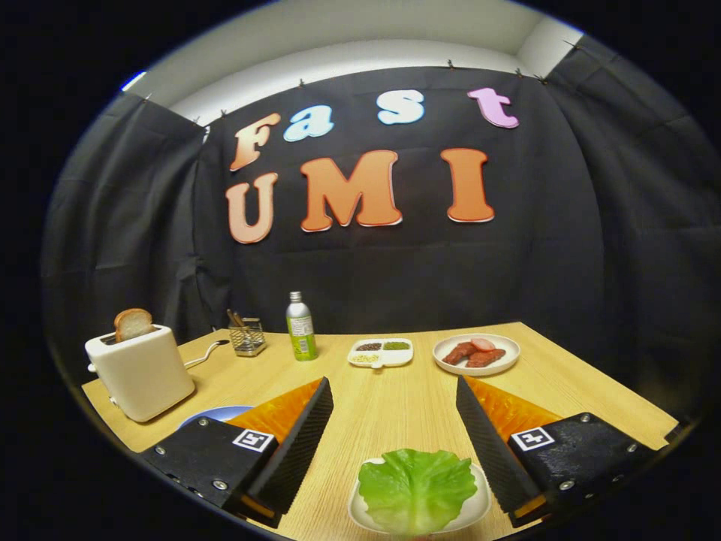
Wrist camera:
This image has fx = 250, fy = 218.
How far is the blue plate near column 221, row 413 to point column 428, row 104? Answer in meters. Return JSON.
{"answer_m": 1.216}
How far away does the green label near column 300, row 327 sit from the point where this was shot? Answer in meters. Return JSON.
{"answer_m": 0.596}
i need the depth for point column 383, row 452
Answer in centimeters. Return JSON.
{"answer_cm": 24.1}
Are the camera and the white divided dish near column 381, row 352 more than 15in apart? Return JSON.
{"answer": true}
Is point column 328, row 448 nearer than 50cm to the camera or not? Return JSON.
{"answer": true}
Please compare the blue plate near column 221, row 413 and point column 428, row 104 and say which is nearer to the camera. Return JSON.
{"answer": "blue plate near column 221, row 413"}
